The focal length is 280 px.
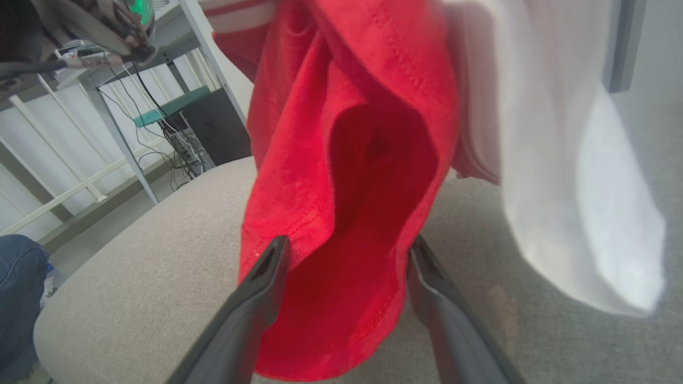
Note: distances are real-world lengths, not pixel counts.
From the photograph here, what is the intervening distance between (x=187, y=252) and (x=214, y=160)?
4.704 ft

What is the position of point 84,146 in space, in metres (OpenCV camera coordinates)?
(-1.843, -0.329, 2.001)

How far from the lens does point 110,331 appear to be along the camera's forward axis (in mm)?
291

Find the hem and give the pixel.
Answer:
(331, 331)

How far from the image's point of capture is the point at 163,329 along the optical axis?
0.850 ft

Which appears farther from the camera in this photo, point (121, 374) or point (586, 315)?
point (121, 374)

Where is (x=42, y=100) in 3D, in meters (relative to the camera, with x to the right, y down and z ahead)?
(-1.950, -0.602, 1.805)

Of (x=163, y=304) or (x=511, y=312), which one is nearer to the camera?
(x=511, y=312)

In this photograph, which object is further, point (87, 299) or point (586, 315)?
point (87, 299)

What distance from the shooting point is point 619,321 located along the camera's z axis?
133 mm

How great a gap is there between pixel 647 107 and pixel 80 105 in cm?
282.5

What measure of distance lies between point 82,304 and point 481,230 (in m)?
0.492

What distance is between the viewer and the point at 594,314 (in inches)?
5.51

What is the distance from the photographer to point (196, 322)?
248 millimetres

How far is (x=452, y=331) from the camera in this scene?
0.065 meters

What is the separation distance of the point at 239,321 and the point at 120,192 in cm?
270.6

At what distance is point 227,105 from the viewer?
6.110ft

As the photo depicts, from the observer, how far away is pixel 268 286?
0.263 ft
